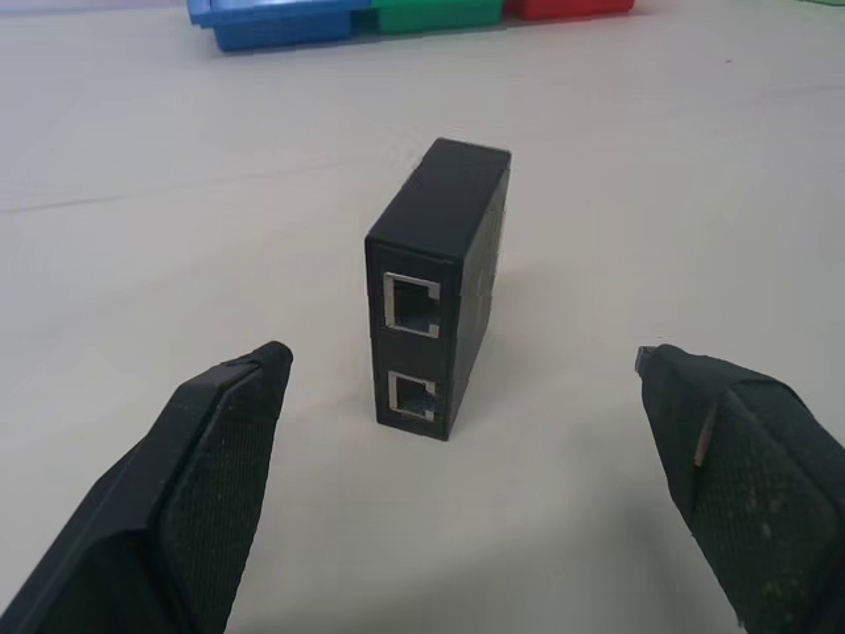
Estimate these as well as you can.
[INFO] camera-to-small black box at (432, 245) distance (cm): 10
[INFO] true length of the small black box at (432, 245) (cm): 7
